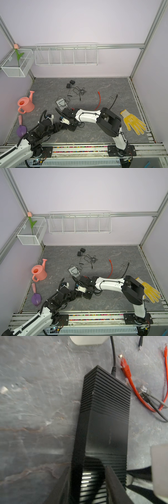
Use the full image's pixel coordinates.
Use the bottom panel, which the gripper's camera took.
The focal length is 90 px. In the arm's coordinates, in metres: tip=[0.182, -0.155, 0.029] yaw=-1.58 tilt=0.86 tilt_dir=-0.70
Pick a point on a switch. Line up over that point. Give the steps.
Switch: pixel (106, 417)
Spot straight below the gripper: (85, 473)
Gap right in the picture: about 0.023 m
Gap up in the picture: about 0.054 m
Picture right, in the arm's axes = (cos(yaw), sin(yaw)) = (cos(-1.58), sin(-1.58)) = (-0.009, -1.000)
Picture up, in the arm's axes = (-sin(yaw), cos(yaw)) = (1.000, -0.009)
Move = gap right * picture right + gap up * picture up = 0.023 * (-0.009, -1.000) + 0.054 * (1.000, -0.009) = (0.054, -0.023) m
New position = tip + move = (0.182, -0.155) + (0.054, -0.023) = (0.236, -0.178) m
Length of the move = sqrt(0.054^2 + (-0.023)^2) = 0.059 m
Lined up already (within 0.02 m)? 0.059 >= 0.02, so no
